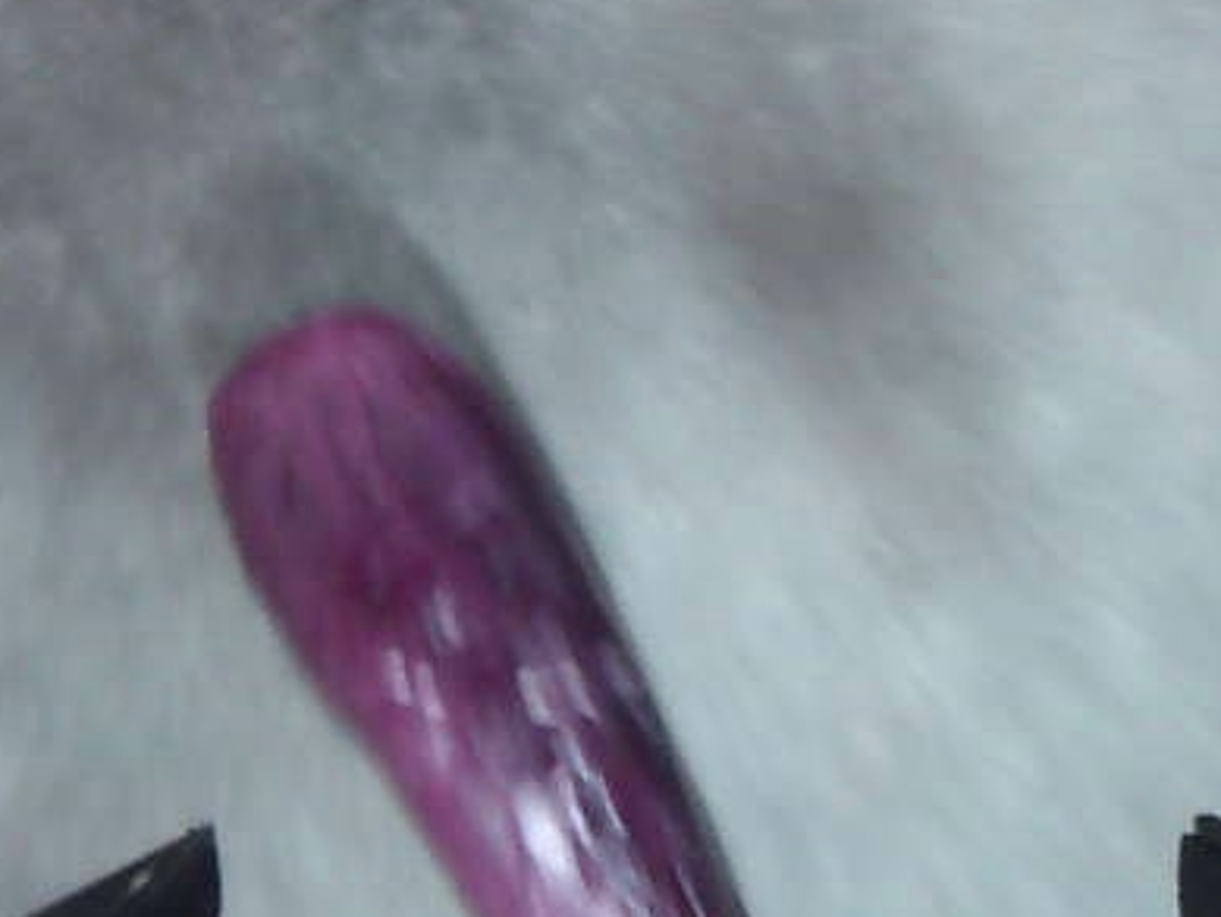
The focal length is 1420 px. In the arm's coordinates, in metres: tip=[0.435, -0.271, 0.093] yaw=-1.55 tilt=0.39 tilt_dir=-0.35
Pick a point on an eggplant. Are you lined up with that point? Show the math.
Eggplant: pixel (506, 802)
Going straight down, the gripper lands at: (648, 795)
Gap right in the picture ≈ -0.018 m
Gap up in the picture ≈ -0.001 m
Picture right, in the arm's axes = (cos(yaw), sin(yaw)) = (cos(-1.55), sin(-1.55)) = (0.021, -1.000)
Picture up, in the arm's axes = (-sin(yaw), cos(yaw)) = (1.000, 0.021)
Move = gap right * picture right + gap up * picture up = -0.018 * (0.021, -1.000) + (-0.001) * (1.000, 0.021) = (-0.001, 0.018) m
New position = tip + move = (0.435, -0.271) + (-0.001, 0.018) = (0.434, -0.253) m
Distance to move = sqrt((-0.001)^2 + 0.018^2) = 0.018 m
Lined up (within 0.02 m)? 0.018 < 0.02, so yes
